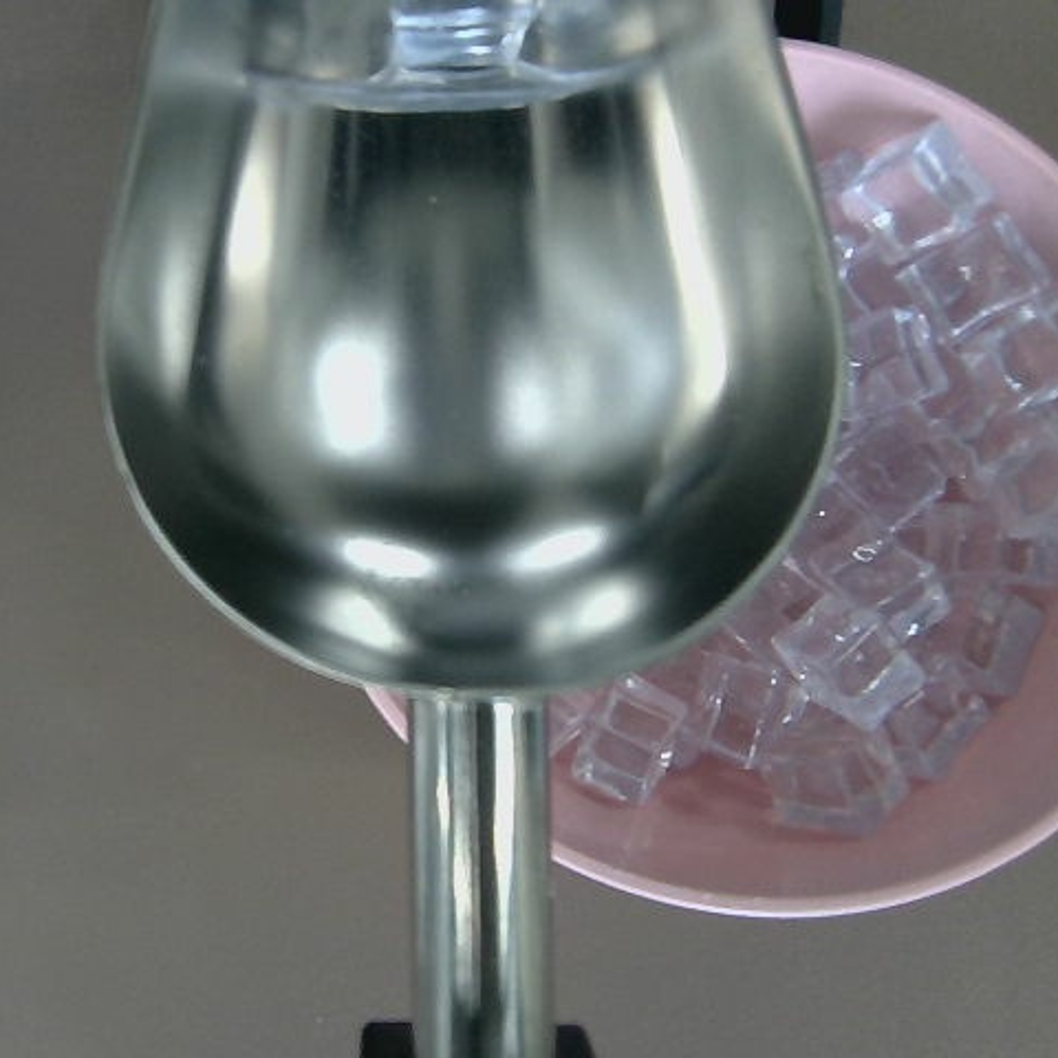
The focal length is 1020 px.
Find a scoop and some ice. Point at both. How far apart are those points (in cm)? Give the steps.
Scoop: pixel (468, 331), depth ≈ 14.4 cm
Ice: pixel (627, 743), depth ≈ 25.5 cm
Difference across the image ≈ 9.5 cm
Depth difference = 25.5 − 14.4 = 11.1 cm
Distance = √(difference across the image² + depth difference²) = √(9.5² + 11.1²) = 14.6 cm
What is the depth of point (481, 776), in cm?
11.6
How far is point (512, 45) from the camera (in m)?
0.156
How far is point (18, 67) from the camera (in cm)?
36.4
